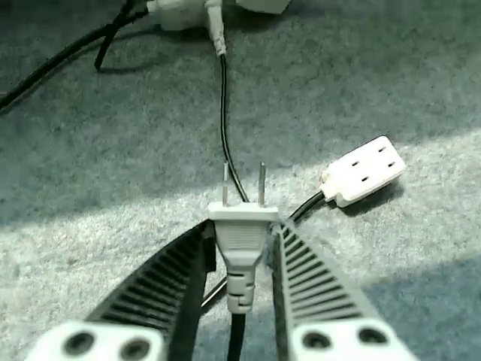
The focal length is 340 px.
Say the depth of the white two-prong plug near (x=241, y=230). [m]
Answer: 0.119
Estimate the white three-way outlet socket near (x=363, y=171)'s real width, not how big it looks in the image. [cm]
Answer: 3.1
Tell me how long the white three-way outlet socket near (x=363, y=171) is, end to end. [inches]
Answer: 2.3
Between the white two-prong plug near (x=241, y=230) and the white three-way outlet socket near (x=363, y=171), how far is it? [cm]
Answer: 13.9
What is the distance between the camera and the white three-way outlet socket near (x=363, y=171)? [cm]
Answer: 22.9
